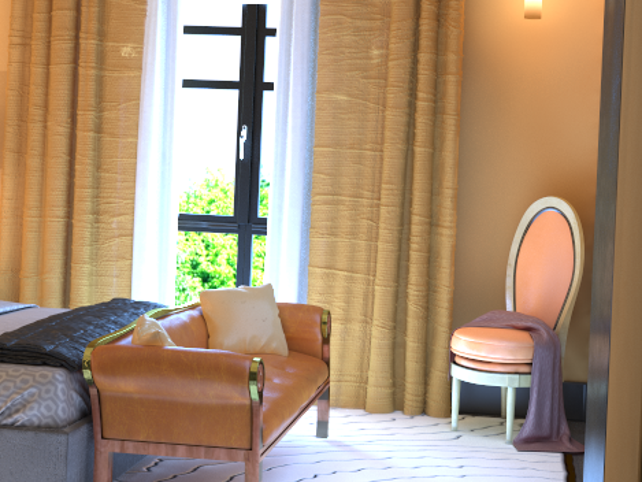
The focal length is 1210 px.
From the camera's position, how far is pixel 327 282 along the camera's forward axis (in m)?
6.30

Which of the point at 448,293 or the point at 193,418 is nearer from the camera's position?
the point at 193,418

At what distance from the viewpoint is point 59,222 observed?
644 cm

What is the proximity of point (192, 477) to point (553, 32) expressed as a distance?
2.93 meters

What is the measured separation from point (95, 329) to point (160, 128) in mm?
1973

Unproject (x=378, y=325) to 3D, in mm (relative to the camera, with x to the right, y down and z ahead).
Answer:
(293, 424, 6178)

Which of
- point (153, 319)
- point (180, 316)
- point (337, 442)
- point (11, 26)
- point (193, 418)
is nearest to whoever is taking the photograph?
point (193, 418)

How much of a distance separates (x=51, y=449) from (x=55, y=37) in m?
2.91

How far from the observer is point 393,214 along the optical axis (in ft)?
20.1

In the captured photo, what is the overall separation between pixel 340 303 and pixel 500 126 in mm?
1234

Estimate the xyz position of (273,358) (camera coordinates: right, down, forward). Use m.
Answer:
(-0.21, 0.50, 5.30)

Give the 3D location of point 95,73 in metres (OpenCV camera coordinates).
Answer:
(-1.18, -0.88, 6.38)

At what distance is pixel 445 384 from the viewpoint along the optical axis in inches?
242

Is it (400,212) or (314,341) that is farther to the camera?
(400,212)

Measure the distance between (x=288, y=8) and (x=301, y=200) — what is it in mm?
1006

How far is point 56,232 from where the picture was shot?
644 centimetres

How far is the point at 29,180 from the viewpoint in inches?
254

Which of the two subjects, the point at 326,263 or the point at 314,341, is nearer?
the point at 314,341

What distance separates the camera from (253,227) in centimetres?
674

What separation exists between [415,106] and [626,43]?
167 inches

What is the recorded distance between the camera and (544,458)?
5387 mm

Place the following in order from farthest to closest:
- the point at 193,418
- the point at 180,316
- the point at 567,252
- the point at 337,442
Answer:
the point at 567,252 > the point at 337,442 > the point at 180,316 > the point at 193,418

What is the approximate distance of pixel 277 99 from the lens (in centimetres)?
633
